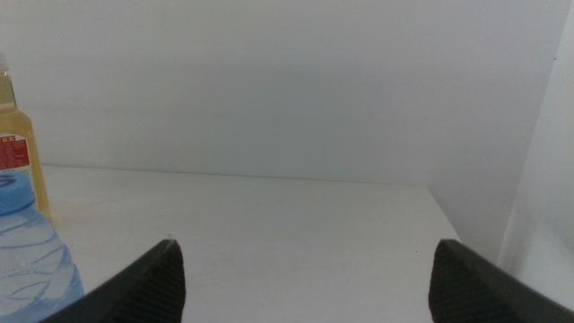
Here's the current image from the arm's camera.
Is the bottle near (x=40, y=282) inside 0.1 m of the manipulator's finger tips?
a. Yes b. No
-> b
